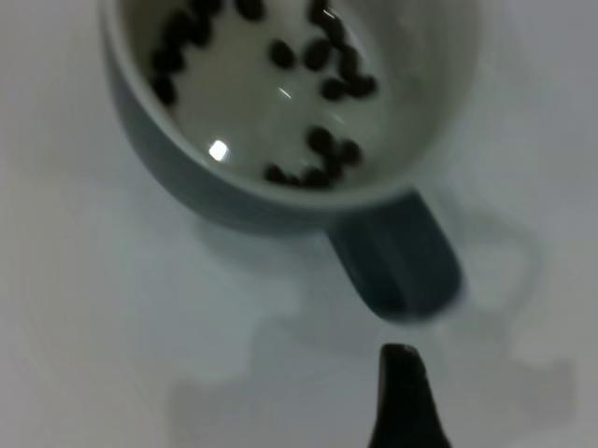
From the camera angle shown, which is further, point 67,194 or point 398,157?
point 398,157

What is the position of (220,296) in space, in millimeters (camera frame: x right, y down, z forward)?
(-26, 24, 200)

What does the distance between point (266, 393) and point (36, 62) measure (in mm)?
137

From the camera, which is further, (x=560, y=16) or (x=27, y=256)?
(x=560, y=16)

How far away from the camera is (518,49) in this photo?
0.717 feet

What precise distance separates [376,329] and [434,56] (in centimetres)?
10.4

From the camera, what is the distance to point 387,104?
0.211m

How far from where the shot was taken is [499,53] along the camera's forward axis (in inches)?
8.56

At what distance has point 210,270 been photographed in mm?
199

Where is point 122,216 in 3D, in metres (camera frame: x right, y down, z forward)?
(-0.058, -0.004, 0.194)

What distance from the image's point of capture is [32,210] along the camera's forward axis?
0.189 m

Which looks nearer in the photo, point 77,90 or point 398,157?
point 77,90

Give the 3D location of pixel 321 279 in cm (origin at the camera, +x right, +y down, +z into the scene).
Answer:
(1.0, 1.8, 20.6)

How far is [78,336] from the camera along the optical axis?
192 mm

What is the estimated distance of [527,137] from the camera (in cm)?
22.0

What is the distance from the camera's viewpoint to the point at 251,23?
0.202 metres

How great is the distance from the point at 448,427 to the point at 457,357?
0.085 feet

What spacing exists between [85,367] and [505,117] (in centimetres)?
17.7

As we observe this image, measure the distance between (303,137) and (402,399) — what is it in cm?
12.3

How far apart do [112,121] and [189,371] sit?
0.089m

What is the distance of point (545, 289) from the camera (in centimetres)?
22.1
